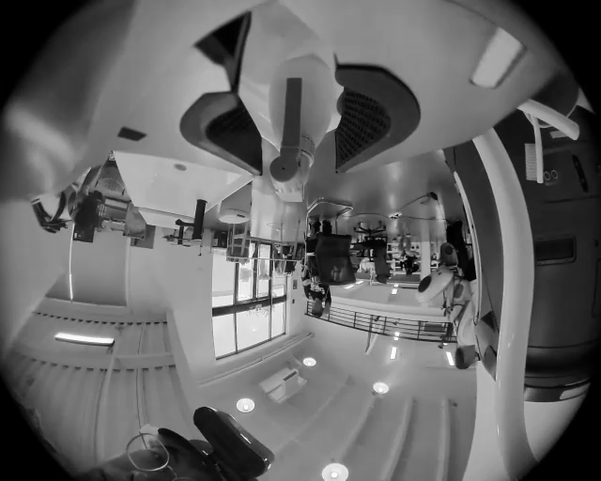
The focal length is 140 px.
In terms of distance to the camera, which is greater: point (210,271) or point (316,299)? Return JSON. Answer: {"answer": "point (210,271)"}
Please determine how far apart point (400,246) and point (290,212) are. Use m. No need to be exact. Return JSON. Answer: {"answer_m": 2.9}
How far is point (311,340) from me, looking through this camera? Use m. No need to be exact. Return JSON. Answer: {"answer_m": 5.6}
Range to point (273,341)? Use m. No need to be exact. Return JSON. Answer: {"answer_m": 4.9}
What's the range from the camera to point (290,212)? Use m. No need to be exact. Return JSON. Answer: {"answer_m": 2.1}
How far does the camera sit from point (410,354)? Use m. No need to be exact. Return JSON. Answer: {"answer_m": 3.2}
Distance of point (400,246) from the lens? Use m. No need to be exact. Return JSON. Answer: {"answer_m": 3.2}
